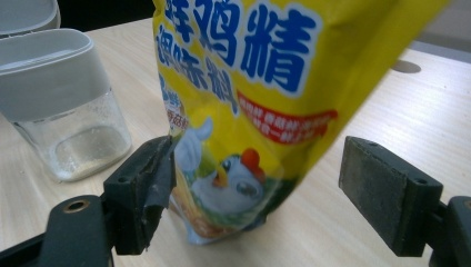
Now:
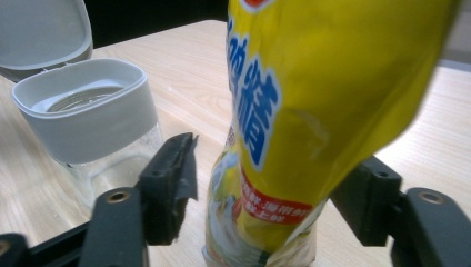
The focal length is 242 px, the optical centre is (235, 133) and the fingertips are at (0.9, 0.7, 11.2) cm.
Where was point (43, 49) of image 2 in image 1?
[11, 17]
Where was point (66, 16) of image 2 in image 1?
out of view
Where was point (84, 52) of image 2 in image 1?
[50, 23]
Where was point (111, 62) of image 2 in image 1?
[70, 33]
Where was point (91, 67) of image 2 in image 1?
[52, 36]
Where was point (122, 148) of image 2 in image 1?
[66, 111]
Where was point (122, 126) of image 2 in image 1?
[63, 90]
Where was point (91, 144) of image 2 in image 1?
[31, 104]
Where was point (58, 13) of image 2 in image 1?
out of view
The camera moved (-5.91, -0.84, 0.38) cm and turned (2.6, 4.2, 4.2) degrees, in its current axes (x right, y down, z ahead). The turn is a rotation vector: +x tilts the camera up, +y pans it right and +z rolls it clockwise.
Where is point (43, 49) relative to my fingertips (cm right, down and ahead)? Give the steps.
Match in image 1: (11, 17)
Lens distortion: small
With the camera's turn undone = (11, 17) rotated by (-2.6, -4.2, -4.2) degrees = (-28, 40)
Disparity in x = -28 − 43 = -71 px
Pixels from centre = -28 − 235 = -263 px
Depth = (focal length × move right − pixels from centre × move ahead) / disparity = (242 × (-5.91) − (-263) × 0.38) / (-71) = (-1430.22 − (-99.94)) / (-71) = -1330.28 / (-71) = 18.7 cm
Right of the camera = (x − centre x) × depth / focal length = (43 − 235) × 18.7 / 242 = -14.8 cm
Down from the camera = (y − centre y) × depth / focal length = (49 − 133) × 18.7 / 242 = -6.5 cm
Offset = (right, down, depth) − fingertips = (-14.8, -6.5, 18.7) − (0.9, 0.7, 11.2) = (-15.7, -7.2, 7.5) cm
Would closing now pinch that exact spot? no
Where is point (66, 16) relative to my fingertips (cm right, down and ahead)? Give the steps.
Match in image 1: out of view, so can't triangulate
Estimated depth ≈ 18.7 cm
Right of the camera ≈ -13.2 cm
Down from the camera ≈ -9.1 cm
Offset = (right, down, depth) − fingertips = (-13.2, -9.1, 18.7) − (0.9, 0.7, 11.2) = (-14.1, -9.8, 7.5) cm
Would closing now pinch that exact spot? no
